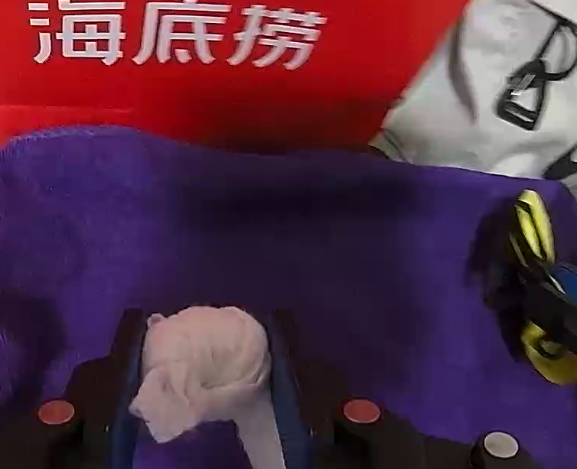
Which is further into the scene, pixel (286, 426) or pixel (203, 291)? Pixel (203, 291).
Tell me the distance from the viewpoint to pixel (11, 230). 5.7 inches.
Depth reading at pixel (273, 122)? 7.6 inches.
